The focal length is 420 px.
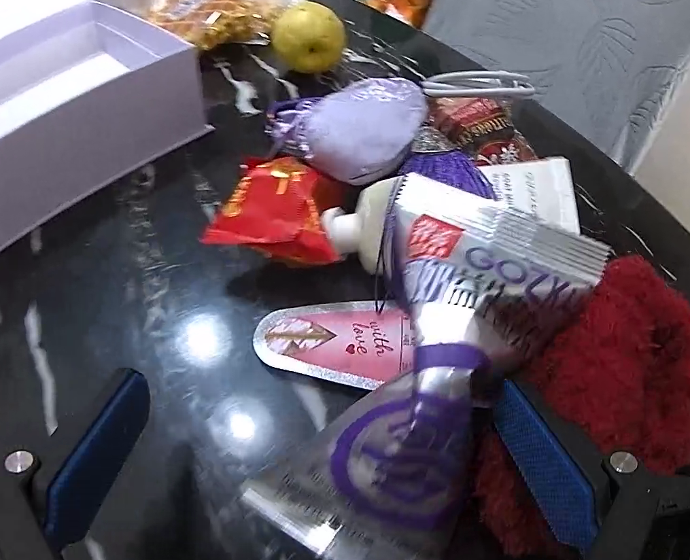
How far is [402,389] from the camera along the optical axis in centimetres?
9.7

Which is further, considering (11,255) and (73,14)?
(73,14)

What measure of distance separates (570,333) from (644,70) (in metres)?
0.469

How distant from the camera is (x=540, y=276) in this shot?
0.103 m

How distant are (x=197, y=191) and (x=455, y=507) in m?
0.182

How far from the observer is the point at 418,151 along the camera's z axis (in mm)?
162

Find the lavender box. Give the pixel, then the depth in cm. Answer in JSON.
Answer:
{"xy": [34, 118], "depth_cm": 14.6}

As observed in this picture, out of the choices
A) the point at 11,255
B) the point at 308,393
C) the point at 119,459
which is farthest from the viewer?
the point at 11,255

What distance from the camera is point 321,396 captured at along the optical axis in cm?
14.5

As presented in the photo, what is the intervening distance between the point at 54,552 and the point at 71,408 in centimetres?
10.7

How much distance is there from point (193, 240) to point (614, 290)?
170mm

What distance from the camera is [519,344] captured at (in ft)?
0.335

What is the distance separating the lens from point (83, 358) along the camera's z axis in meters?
0.143

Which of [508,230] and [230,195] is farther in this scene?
[230,195]

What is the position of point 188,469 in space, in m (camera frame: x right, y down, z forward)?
(-0.051, 0.065, 0.124)

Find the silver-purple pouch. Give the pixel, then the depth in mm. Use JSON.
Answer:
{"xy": [387, 471], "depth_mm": 93}

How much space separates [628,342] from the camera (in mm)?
93

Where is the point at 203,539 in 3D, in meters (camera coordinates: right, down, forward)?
(-0.044, 0.085, 0.111)

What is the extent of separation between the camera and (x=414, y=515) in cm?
9.5
